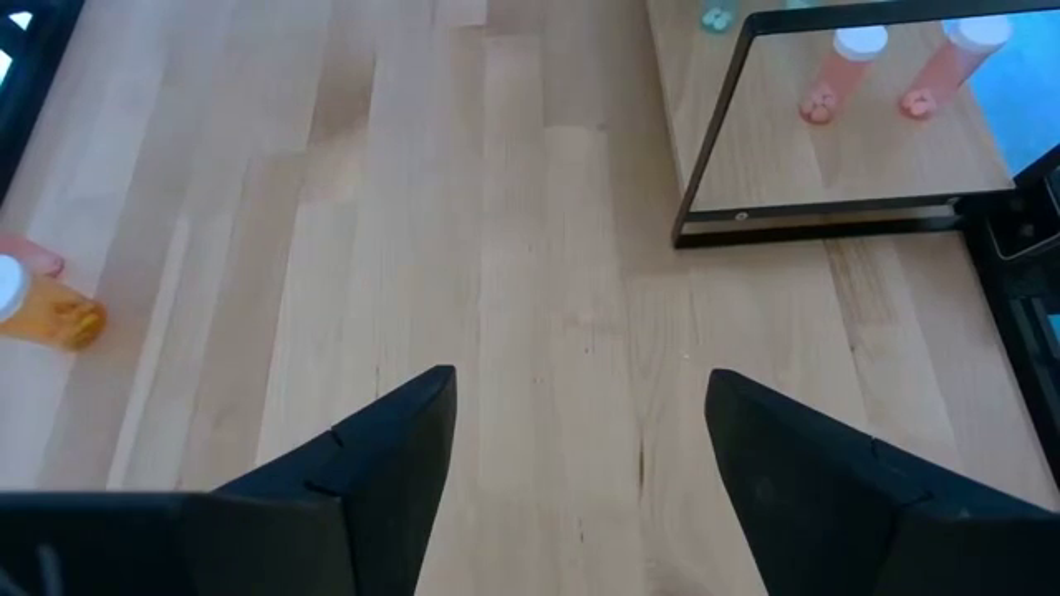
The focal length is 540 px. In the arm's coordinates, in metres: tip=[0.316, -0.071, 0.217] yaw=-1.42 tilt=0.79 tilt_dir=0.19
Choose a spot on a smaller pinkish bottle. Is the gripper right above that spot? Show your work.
Smaller pinkish bottle: at (858, 42)
Spot straight below the gripper: (571, 501)
Error right in the picture ≈ 0.163 m
Error up in the picture ≈ 0.225 m
Picture right, in the arm's axes = (cos(yaw), sin(yaw)) = (cos(-1.42), sin(-1.42)) = (0.150, -0.989)
Picture up, in the arm's axes = (-sin(yaw), cos(yaw)) = (0.989, 0.150)
Move = error right · picture right + error up · picture up = 0.163 · (0.150, -0.989) + 0.225 · (0.989, 0.150) = (0.247, -0.127) m
Goal = tip + move = (0.316, -0.071) + (0.247, -0.127) = (0.563, -0.198) m
Length of the move = √(0.247² + (-0.127)²) = 0.278 m
Lined up (within 0.02 m)? 0.278 ≥ 0.02, so no
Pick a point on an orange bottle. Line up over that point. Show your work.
Orange bottle: at (50, 315)
Spot straight below the gripper: (571, 501)
Error right in the picture ≈ -0.330 m
Error up in the picture ≈ 0.109 m
Picture right, in the arm's axes = (cos(yaw), sin(yaw)) = (cos(-1.42), sin(-1.42)) = (0.150, -0.989)
Picture up, in the arm's axes = (-sin(yaw), cos(yaw)) = (0.989, 0.150)
Move = error right · picture right + error up · picture up = -0.330 · (0.150, -0.989) + 0.109 · (0.989, 0.150) = (0.058, 0.343) m
Goal = tip + move = (0.316, -0.071) + (0.058, 0.343) = (0.374, 0.272) m
Length of the move = √(0.058² + 0.343²) = 0.348 m
Lined up before moving (within 0.02 m)? 0.348 ≥ 0.02, so no
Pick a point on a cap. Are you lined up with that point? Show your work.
Cap: at (981, 33)
Spot straight below the gripper: (571, 501)
Error right in the picture ≈ 0.225 m
Error up in the picture ≈ 0.225 m
Picture right, in the arm's axes = (cos(yaw), sin(yaw)) = (cos(-1.42), sin(-1.42)) = (0.150, -0.989)
Picture up, in the arm's axes = (-sin(yaw), cos(yaw)) = (0.989, 0.150)
Move = error right · picture right + error up · picture up = 0.225 · (0.150, -0.989) + 0.225 · (0.989, 0.150) = (0.256, -0.189) m
Goal = tip + move = (0.316, -0.071) + (0.256, -0.189) = (0.572, -0.260) m
Length of the move = √(0.256² + (-0.189)²) = 0.318 m
Lined up (within 0.02 m)? 0.318 ≥ 0.02, so no
